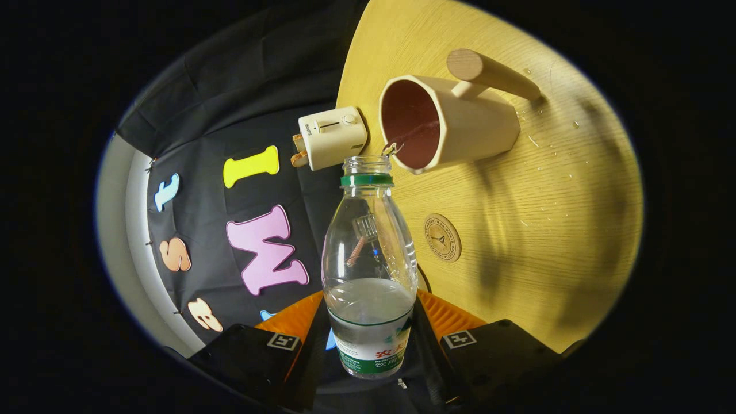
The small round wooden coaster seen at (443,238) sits 11.6 in from the camera.
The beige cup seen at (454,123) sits 3.4 in from the camera.
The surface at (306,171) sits 28.2 in from the camera.
